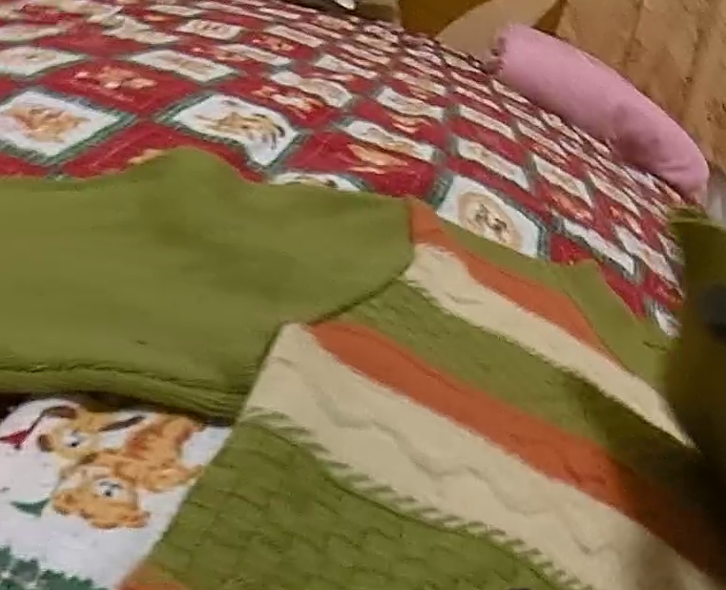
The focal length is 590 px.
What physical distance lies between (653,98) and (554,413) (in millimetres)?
1631

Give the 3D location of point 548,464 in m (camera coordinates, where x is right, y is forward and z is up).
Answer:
(0.064, 0.185, -0.053)

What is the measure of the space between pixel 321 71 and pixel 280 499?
616 mm

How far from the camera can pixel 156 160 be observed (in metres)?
0.246

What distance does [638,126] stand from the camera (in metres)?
1.131

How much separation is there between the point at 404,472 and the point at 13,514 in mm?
100

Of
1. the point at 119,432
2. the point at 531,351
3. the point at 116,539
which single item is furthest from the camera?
the point at 531,351

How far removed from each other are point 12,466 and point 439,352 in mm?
149

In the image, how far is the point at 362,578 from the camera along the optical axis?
0.393 ft

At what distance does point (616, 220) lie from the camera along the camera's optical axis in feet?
1.990

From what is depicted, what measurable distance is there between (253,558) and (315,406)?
4.7 cm

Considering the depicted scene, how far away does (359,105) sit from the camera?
54.4 cm

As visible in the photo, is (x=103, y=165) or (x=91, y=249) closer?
(x=91, y=249)

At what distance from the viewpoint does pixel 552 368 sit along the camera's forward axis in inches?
9.74

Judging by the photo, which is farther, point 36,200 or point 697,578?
point 36,200

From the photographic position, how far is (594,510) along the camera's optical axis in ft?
0.579

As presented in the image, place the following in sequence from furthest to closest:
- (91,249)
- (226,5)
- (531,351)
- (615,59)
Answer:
(615,59)
(226,5)
(531,351)
(91,249)

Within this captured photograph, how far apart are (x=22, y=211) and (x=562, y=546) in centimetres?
22.8

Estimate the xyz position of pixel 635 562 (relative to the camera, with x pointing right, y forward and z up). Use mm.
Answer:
(94, 164, -80)

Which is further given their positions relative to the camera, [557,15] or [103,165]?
[557,15]

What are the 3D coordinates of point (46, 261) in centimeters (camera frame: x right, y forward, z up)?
(-10.7, 18.2, 1.6)

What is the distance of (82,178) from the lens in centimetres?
23.9

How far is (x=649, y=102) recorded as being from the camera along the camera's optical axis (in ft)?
3.936
